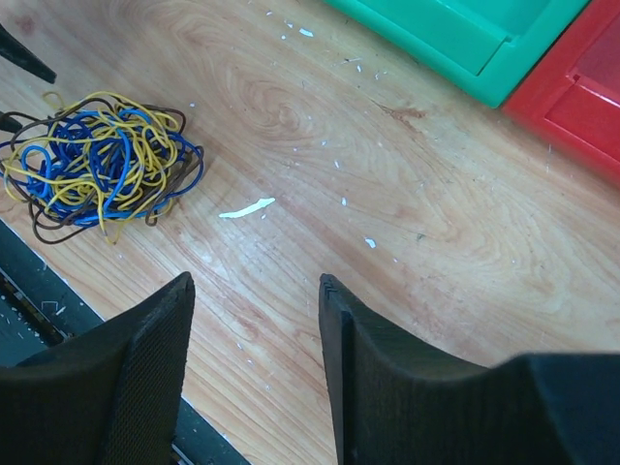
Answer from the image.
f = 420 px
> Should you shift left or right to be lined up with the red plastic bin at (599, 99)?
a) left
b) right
b)
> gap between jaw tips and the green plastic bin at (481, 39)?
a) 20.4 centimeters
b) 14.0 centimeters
b)
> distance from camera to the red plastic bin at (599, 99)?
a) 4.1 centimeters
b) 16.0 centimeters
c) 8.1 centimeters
b)
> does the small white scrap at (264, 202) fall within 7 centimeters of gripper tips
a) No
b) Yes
a)
